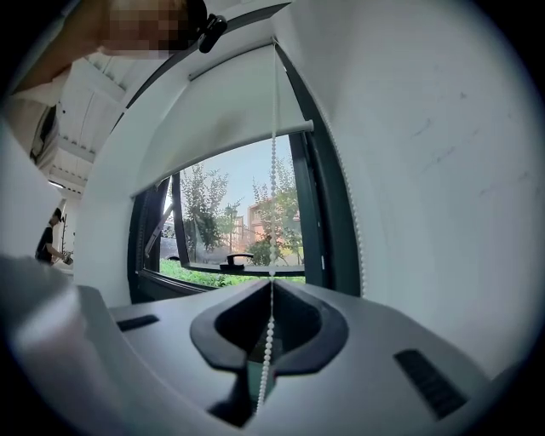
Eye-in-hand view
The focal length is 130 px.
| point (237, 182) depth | 53.2 cm |
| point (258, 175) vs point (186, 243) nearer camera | point (258, 175) |
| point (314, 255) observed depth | 21.2 cm |
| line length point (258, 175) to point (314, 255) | 39.7 cm |
